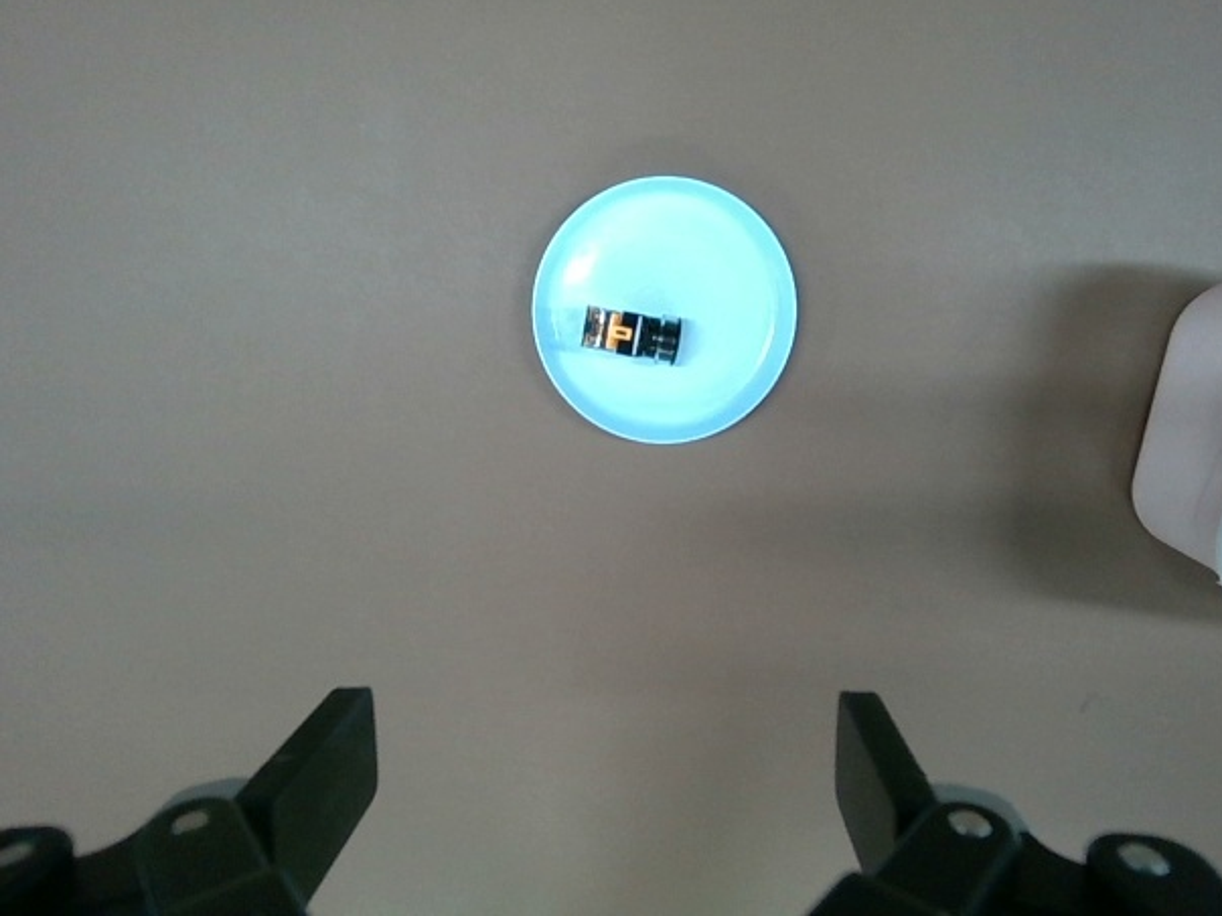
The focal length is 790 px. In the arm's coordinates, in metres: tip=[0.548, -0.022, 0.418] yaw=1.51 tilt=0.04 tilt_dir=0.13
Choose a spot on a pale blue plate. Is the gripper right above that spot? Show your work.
Pale blue plate: at (659, 246)
Where the gripper would land: (637, 451)
Offset right in the picture ≈ 0.018 m
Offset up in the picture ≈ 0.147 m
Picture right, in the arm's axes = (cos(yaw), sin(yaw)) = (cos(1.51), sin(1.51)) = (0.061, 0.998)
Picture up, in the arm's axes = (-sin(yaw), cos(yaw)) = (-0.998, 0.061)
Move = offset right × picture right + offset up × picture up = 0.018 × (0.061, 0.998) + 0.147 × (-0.998, 0.061) = (-0.146, 0.027) m
Goal = tip + move = (0.548, -0.022) + (-0.146, 0.027) = (0.402, 0.005) m
Length of the move = √((-0.146)² + 0.027²) = 0.148 m
Lined up (within 0.02 m)? 0.148 ≥ 0.02, so no
